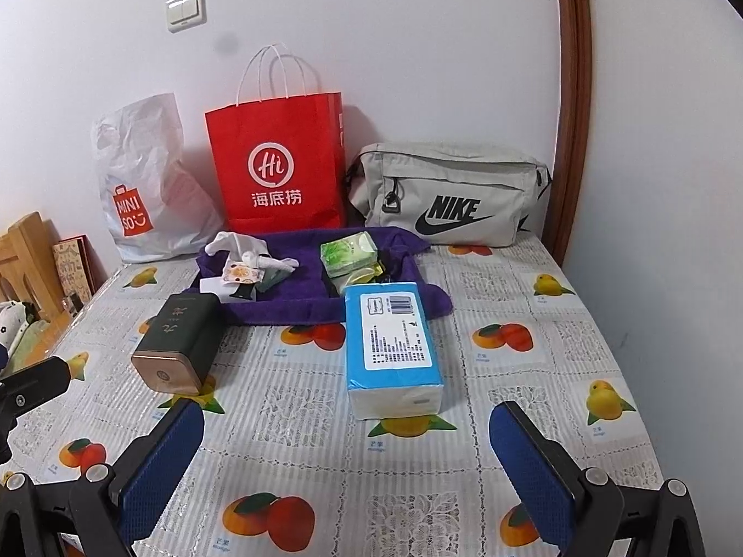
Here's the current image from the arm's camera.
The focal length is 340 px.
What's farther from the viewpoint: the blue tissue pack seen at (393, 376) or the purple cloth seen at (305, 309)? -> Probably the purple cloth.
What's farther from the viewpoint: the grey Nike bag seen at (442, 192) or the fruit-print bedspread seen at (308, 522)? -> Probably the grey Nike bag.
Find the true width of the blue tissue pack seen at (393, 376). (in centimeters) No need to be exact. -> Somewhere near 9 cm.
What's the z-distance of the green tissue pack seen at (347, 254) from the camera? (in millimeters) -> I'd estimate 482 mm.
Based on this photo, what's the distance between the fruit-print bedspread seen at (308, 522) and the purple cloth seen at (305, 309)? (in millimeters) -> Roughly 263 mm in a straight line.
